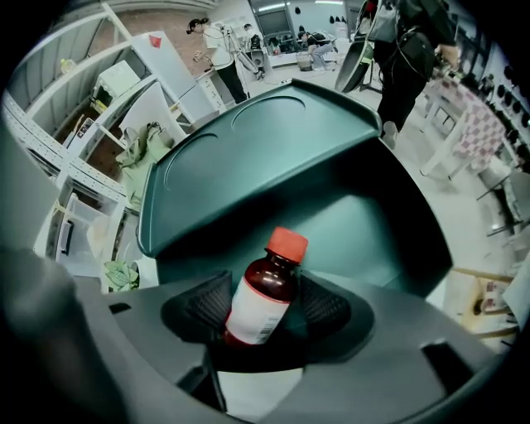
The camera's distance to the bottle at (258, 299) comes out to 0.073 m.
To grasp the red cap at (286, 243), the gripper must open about 0.029 m.
